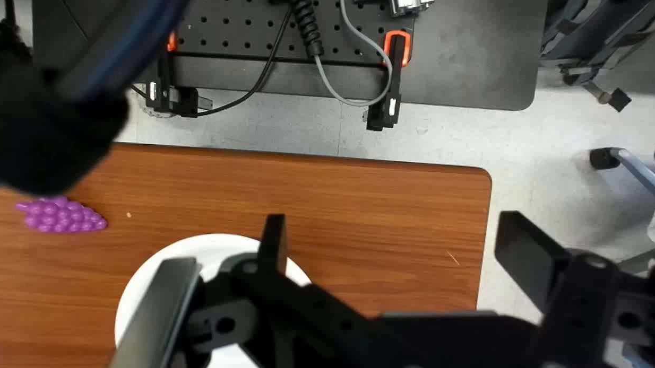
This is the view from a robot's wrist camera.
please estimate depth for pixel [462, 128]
Approx. 1219mm.
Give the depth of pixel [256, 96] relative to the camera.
Approx. 1186mm.
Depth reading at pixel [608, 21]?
Approx. 822mm.
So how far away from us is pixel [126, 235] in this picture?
Approx. 440mm.
